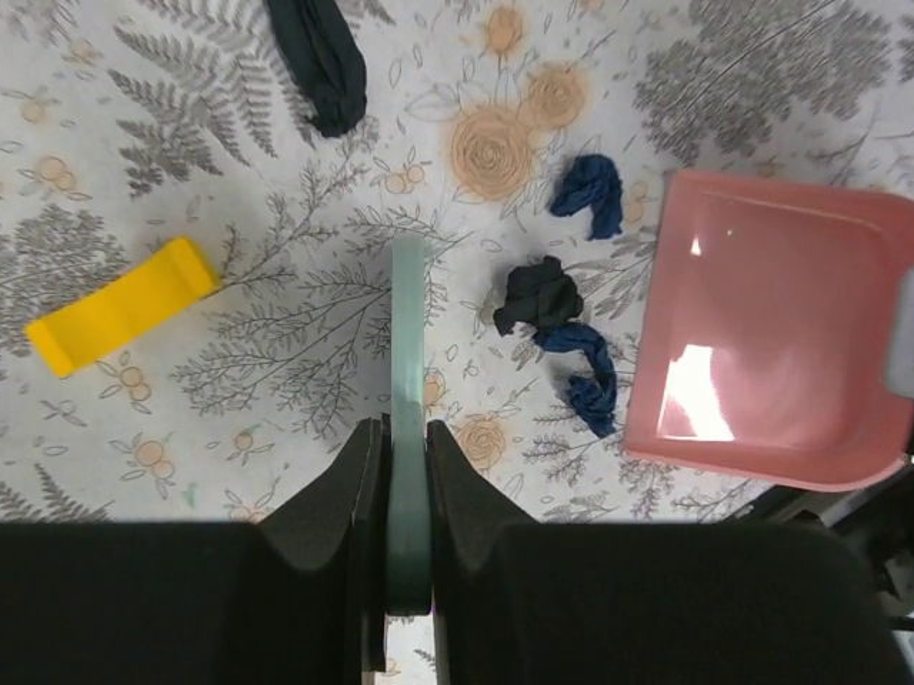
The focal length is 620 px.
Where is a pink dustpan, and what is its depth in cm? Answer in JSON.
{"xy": [763, 403], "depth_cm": 32.9}
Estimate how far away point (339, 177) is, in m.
0.282
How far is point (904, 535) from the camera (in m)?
0.347
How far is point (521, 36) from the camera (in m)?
0.287
